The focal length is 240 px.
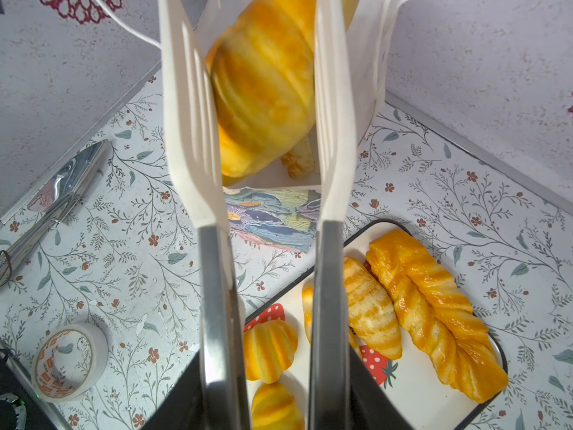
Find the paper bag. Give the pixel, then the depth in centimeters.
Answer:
(270, 216), 21.8 centimeters

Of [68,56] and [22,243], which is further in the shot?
[68,56]

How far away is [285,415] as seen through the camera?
0.999 feet

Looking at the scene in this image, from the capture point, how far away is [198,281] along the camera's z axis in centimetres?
38.6

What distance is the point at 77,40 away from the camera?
0.403 meters

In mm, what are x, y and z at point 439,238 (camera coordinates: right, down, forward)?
(251, 36, 409)

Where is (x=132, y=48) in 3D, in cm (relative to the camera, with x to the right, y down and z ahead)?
(-32.2, -32.4, 48.2)

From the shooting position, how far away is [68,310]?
1.217 ft

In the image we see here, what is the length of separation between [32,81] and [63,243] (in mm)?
261

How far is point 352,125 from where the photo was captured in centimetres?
6.9

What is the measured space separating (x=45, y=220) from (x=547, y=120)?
82.8 cm

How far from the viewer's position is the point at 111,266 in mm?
389

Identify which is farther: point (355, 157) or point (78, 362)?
point (78, 362)

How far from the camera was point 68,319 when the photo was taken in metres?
0.368

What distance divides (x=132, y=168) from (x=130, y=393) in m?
0.340

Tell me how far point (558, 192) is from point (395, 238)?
1.102 feet

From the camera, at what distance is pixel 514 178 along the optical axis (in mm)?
446

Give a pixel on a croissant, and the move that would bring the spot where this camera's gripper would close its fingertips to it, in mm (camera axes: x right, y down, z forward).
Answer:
(262, 86), offset (-6, -98, 1)

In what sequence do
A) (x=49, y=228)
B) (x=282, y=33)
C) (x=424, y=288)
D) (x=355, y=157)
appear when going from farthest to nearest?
(x=49, y=228) → (x=424, y=288) → (x=282, y=33) → (x=355, y=157)
